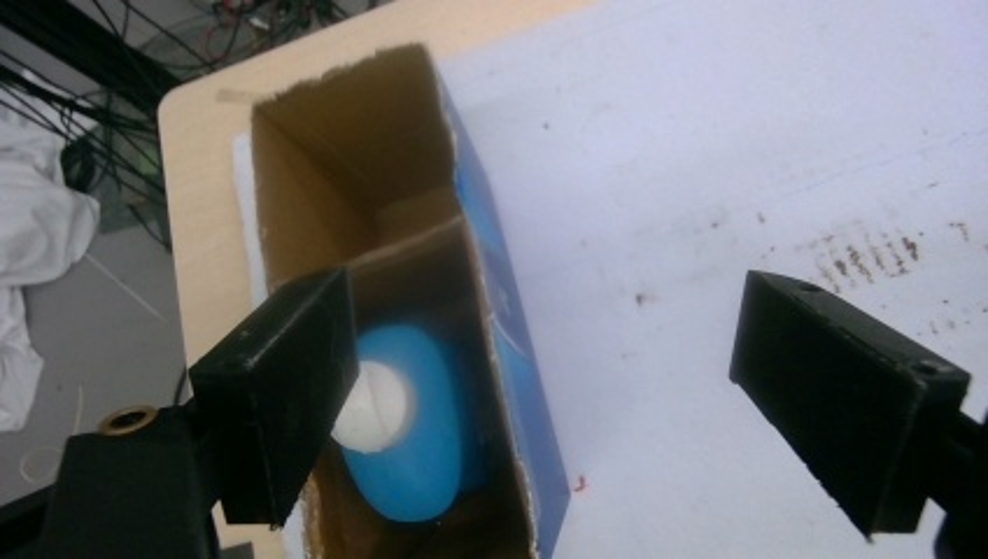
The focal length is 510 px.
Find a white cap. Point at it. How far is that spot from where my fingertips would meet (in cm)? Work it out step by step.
Where the fingertips would meet: pixel (537, 313), depth: about 11.4 cm
White cap: pixel (401, 425), depth: about 18.5 cm
Ahead = object depth - fingertip depth = 18.5 - 11.4 = 7.1 cm
Right of the fingertips: about -4.4 cm
Down from the fingertips: about 4.6 cm
Total distance = sqrt(ahead^2 + right^2 + down^2) = sqrt(7.1^2 + (-4.4)^2 + 4.6^2) = 9.5 cm
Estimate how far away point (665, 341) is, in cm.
35.7
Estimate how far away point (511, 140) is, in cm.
40.9
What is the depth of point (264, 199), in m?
0.245
